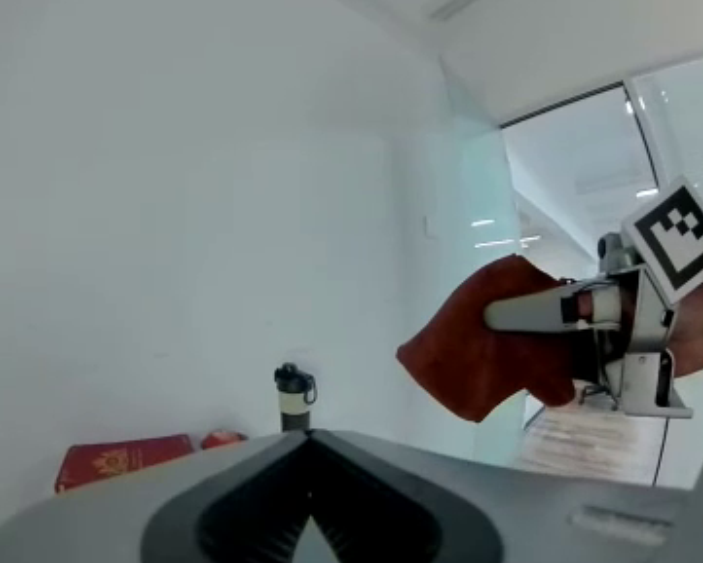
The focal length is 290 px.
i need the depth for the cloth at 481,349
23.5cm
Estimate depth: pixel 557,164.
247.6cm
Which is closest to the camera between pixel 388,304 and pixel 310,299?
Pixel 310,299
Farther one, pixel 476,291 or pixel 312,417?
Pixel 312,417
